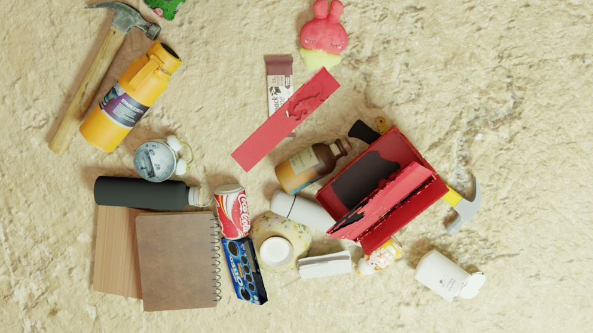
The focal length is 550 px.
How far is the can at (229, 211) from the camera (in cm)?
113.5
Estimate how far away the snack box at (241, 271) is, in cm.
117.5
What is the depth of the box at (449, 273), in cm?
119.0
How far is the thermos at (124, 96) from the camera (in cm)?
104.5
